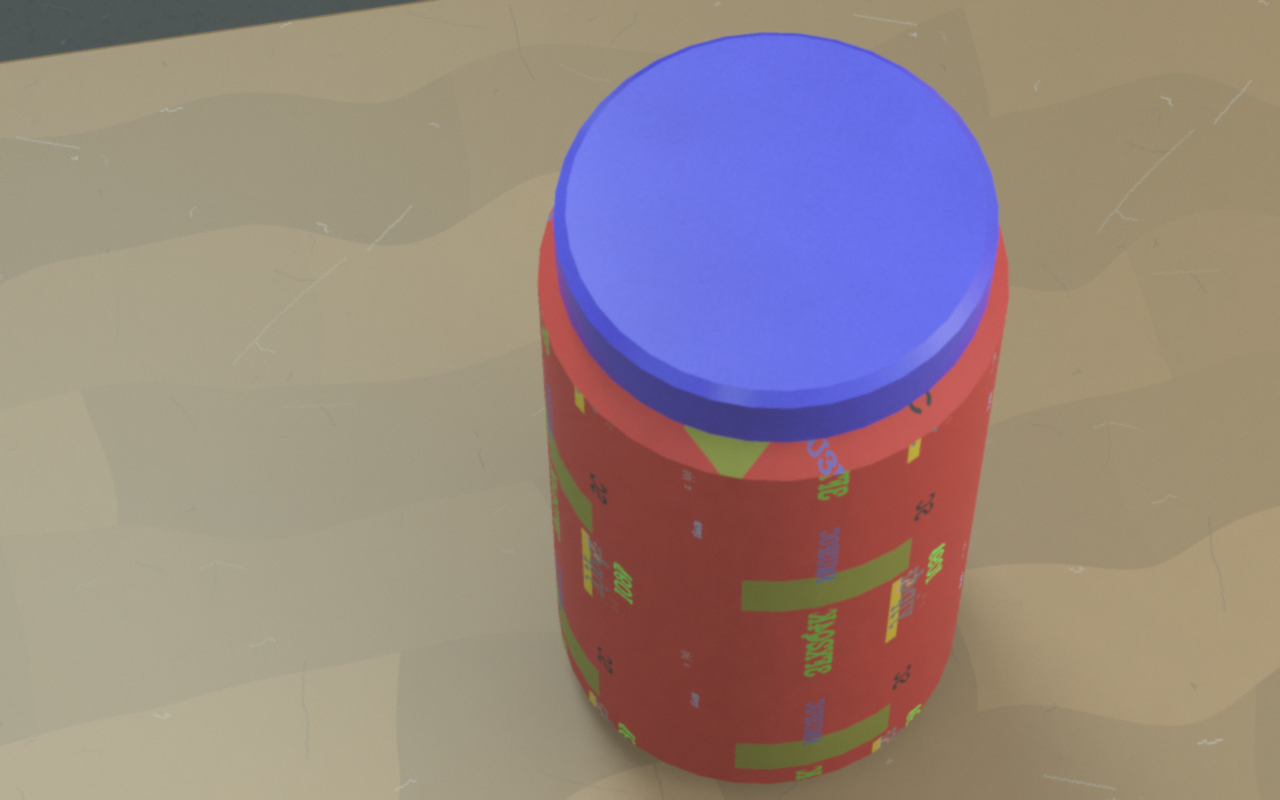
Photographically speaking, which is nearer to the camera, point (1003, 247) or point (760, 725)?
point (1003, 247)

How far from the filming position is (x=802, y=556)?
584 millimetres

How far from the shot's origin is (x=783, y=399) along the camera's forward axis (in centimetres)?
54.6

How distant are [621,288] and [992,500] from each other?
16.9 cm

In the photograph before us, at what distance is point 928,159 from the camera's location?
0.566 meters

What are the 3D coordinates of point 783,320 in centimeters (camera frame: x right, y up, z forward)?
(2.3, 1.2, 55.1)

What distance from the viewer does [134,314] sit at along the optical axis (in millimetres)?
725

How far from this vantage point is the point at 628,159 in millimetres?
567

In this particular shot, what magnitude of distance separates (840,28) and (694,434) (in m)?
0.220

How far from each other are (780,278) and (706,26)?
214 mm

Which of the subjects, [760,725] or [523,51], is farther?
[523,51]

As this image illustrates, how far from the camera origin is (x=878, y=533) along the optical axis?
585 millimetres

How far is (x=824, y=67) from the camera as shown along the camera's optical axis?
0.575 meters

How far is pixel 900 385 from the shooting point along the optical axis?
0.551 metres

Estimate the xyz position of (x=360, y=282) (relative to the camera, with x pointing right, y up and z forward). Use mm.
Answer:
(-58, 24, 728)

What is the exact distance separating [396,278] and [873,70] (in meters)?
0.180

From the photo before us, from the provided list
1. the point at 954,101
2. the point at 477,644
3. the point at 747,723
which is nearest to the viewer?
the point at 747,723

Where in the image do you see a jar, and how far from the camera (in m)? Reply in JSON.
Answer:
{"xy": [767, 399], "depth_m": 0.546}
